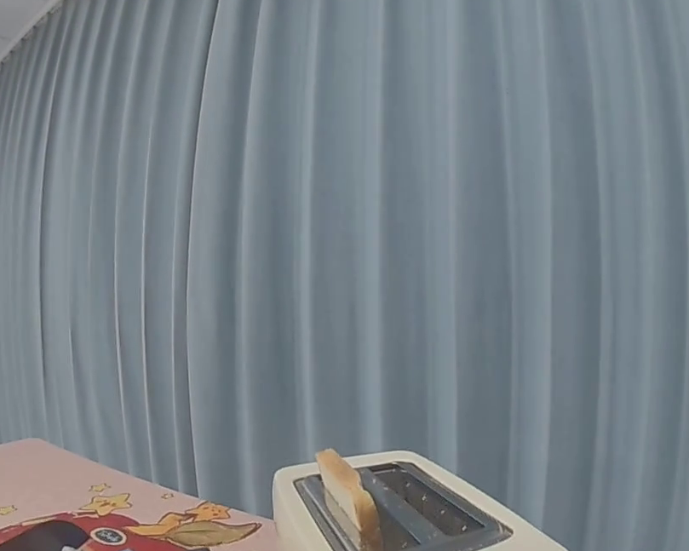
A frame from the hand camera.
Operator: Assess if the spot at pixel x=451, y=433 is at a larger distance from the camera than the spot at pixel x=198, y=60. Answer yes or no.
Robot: no
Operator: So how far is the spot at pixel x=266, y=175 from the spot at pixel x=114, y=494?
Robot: about 2.9 ft
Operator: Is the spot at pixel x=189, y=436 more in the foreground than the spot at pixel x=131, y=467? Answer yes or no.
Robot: yes
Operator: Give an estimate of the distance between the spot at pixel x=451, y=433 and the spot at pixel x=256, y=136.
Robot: about 3.1 ft
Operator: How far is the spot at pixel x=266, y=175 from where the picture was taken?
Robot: about 4.1 ft
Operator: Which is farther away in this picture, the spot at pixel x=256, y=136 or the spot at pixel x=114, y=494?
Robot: the spot at pixel x=256, y=136
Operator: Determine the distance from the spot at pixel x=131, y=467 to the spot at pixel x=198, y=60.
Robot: about 4.8 ft
